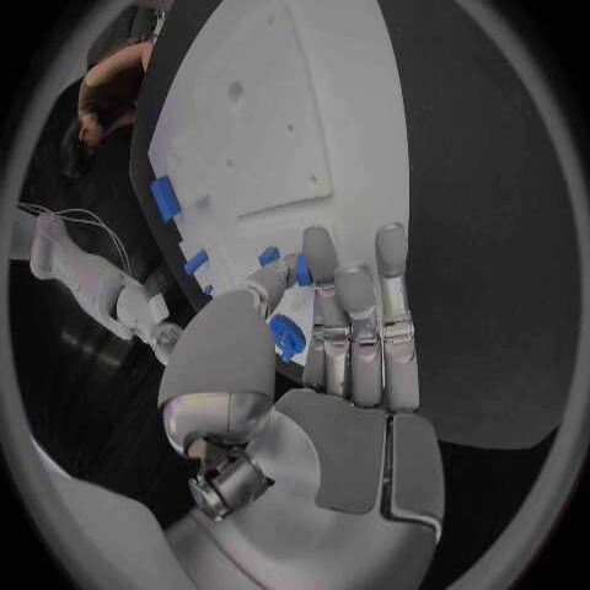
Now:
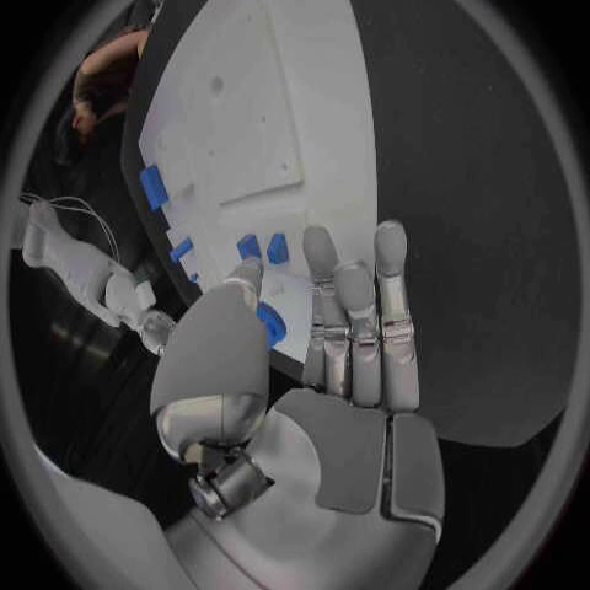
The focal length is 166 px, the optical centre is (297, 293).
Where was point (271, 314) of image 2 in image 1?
[290, 326]
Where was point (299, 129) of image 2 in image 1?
[328, 139]
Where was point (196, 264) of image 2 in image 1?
[211, 277]
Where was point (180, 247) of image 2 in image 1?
[194, 260]
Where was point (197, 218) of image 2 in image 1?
[212, 230]
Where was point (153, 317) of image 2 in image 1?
[166, 330]
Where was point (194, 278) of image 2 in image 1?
[208, 290]
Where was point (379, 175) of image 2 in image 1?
[410, 187]
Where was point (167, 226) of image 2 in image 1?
[180, 238]
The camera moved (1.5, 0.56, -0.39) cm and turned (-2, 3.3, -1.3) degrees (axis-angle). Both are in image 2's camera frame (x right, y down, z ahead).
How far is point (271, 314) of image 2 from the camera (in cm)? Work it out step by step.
In image 1: (290, 326)
Lens distortion: too large to triangulate
Depth ≈ 22.0 cm
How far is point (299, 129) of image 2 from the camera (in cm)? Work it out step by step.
In image 1: (328, 139)
Lens distortion: too large to triangulate
Depth ≈ 8.9 cm
